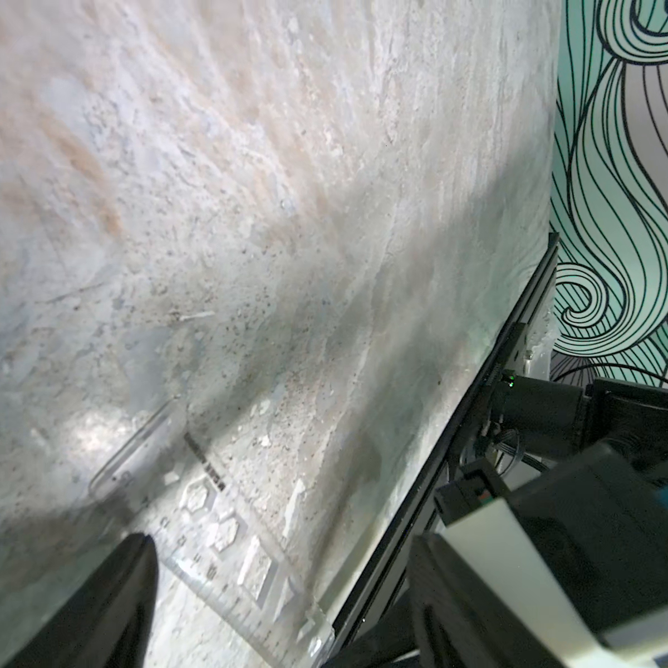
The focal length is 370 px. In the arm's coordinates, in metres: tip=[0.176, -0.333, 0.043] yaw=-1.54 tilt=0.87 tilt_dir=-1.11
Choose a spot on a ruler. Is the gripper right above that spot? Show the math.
Ruler: pixel (173, 495)
Spot straight below the gripper: (201, 498)
Offset right in the picture ≈ -0.009 m
Offset up in the picture ≈ 0.005 m
Picture right, in the arm's axes = (cos(yaw), sin(yaw)) = (cos(-1.54), sin(-1.54)) = (0.031, -1.000)
Picture up, in the arm's axes = (-sin(yaw), cos(yaw)) = (1.000, 0.031)
Move = offset right * picture right + offset up * picture up = -0.009 * (0.031, -1.000) + 0.005 * (1.000, 0.031) = (0.005, 0.009) m
Goal = tip + move = (0.176, -0.333) + (0.005, 0.009) = (0.181, -0.324) m
Distance to move = sqrt(0.005^2 + 0.009^2) = 0.010 m
Lined up (within 0.02 m)? 0.010 < 0.02, so yes
